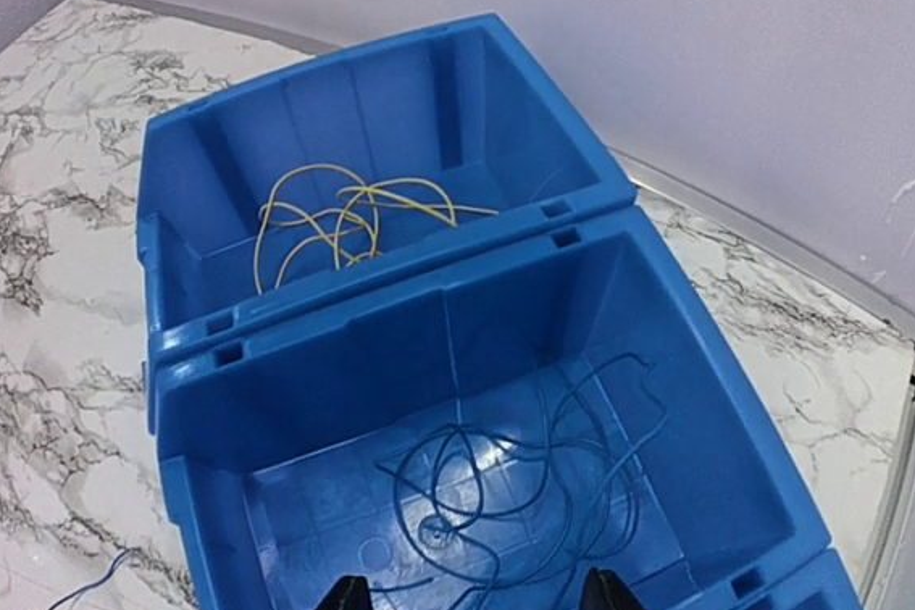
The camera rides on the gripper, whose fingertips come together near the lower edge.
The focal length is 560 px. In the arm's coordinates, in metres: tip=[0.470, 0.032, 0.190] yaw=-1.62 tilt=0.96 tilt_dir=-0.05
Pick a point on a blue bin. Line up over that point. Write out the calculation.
Blue bin: at (447, 105)
Where the gripper would land: (476, 603)
Offset right in the image ~ -0.014 m
Offset up in the image ~ 0.270 m
Image right, in the arm's axes = (cos(yaw), sin(yaw)) = (cos(-1.62), sin(-1.62)) = (-0.049, -0.999)
Image up, in the arm's axes = (-sin(yaw), cos(yaw)) = (0.999, -0.049)
Move = offset right * image right + offset up * image up = -0.014 * (-0.049, -0.999) + 0.270 * (0.999, -0.049) = (0.270, 0.001) m
Goal = tip + move = (0.470, 0.032) + (0.270, 0.001) = (0.740, 0.033) m
Distance to move = sqrt(0.270**2 + 0.001**2) = 0.270 m
Lined up before the move (within 0.02 m)? 0.270 >= 0.02, so no
